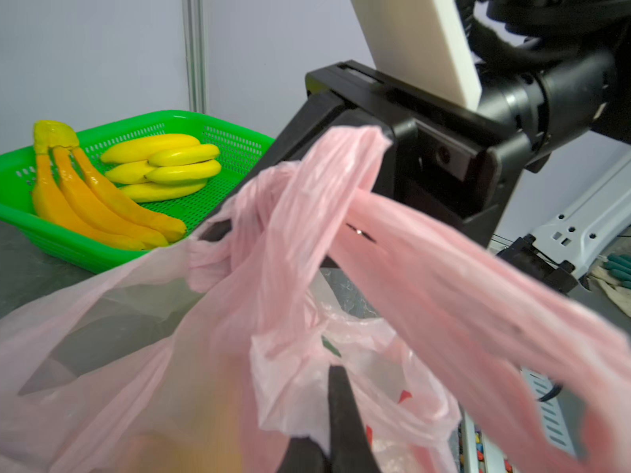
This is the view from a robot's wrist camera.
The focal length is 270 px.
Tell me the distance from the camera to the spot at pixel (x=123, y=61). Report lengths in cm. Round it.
54
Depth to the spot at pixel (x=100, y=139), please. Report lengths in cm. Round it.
41
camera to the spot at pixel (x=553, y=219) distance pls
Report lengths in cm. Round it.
30
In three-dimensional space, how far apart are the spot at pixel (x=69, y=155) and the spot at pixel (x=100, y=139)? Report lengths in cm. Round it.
6
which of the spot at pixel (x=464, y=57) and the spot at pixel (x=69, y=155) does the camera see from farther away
spot at pixel (x=69, y=155)
